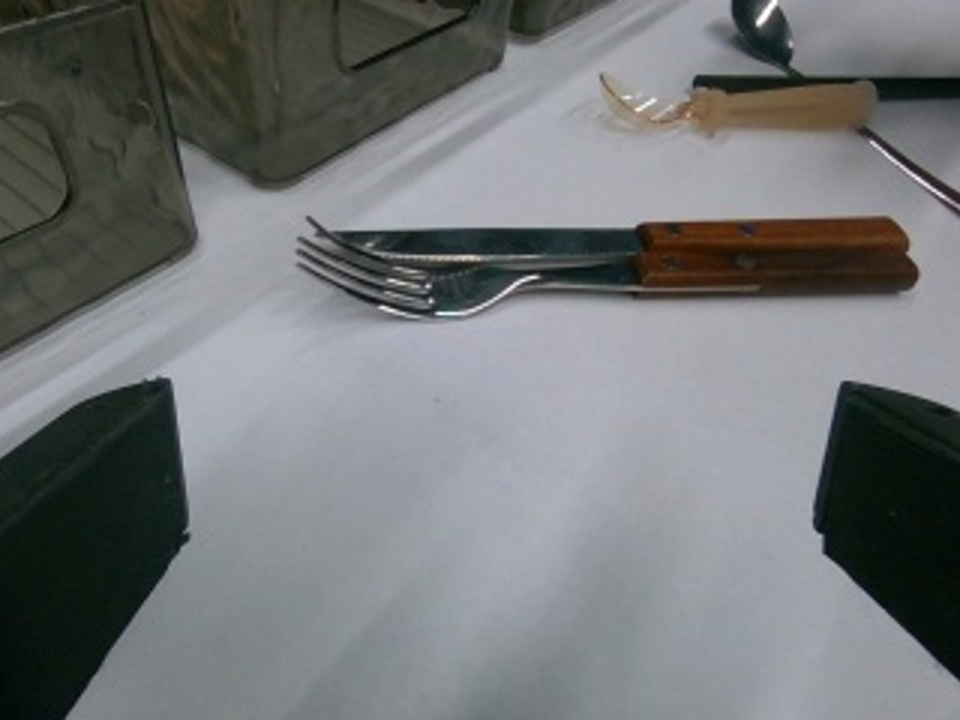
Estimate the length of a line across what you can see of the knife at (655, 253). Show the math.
Actual size ~ 18.0 cm
Edge pixels: (367, 253), (904, 253)
Size in the image = 904 - 367 = 537 px
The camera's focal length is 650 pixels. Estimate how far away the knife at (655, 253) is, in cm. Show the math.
Depth = focal length * actual size / size in the image = 650 * 18.0 / 537 = 21.8 cm
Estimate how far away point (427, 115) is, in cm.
27.2
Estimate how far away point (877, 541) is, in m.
0.078
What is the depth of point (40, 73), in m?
0.142
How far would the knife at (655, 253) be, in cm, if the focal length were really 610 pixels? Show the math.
Depth = focal length * actual size / size in the image = 610 * 18.0 / 537 = 20.4 cm
